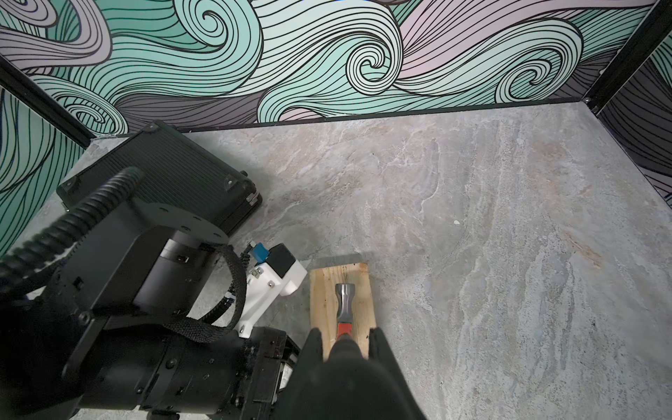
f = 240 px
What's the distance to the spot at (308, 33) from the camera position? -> 44.3 cm
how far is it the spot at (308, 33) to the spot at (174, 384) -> 50.6 cm
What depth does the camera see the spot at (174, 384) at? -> 15.1 cm
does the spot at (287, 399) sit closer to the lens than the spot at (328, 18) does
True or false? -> true
